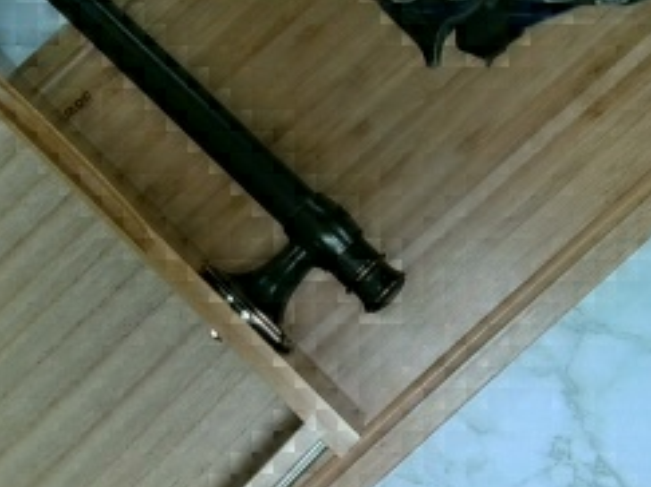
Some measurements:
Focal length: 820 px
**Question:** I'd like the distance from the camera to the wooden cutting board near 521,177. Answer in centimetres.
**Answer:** 42.9 centimetres

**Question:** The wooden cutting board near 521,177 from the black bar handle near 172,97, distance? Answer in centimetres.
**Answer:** 18.2 centimetres

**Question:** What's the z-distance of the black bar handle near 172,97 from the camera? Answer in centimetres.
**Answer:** 37.9 centimetres

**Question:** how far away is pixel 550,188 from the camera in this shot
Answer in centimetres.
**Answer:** 42.8 centimetres

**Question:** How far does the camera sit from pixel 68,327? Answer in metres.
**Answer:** 0.434 metres

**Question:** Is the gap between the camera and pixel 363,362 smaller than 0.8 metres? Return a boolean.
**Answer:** true

